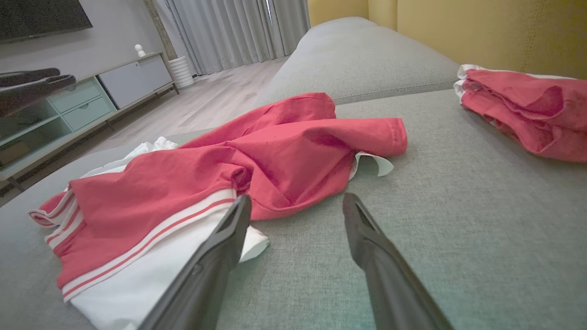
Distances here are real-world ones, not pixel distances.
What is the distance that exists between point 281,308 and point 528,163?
8.79 inches

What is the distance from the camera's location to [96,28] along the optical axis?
85.03 inches

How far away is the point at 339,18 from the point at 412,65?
2.171 meters

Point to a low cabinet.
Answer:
(133, 79)

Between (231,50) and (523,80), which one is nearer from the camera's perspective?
(523,80)

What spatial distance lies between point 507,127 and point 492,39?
43.8 centimetres

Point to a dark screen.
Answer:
(41,16)

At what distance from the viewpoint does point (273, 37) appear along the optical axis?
321.2 centimetres

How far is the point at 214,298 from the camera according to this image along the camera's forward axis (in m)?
0.069

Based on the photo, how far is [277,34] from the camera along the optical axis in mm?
3184

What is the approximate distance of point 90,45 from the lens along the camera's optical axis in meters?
2.086

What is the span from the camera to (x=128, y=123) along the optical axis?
86.32 inches

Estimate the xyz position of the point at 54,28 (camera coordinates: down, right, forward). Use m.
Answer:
(-1.290, -1.987, 1.728)

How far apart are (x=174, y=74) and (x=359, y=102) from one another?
3.208 metres

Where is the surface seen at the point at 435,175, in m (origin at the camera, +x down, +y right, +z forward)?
(-0.006, 0.119, 0.188)

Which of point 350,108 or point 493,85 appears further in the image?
point 350,108

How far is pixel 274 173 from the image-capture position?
0.625 ft

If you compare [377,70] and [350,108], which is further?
[377,70]

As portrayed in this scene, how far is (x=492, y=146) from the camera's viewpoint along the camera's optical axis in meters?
0.202
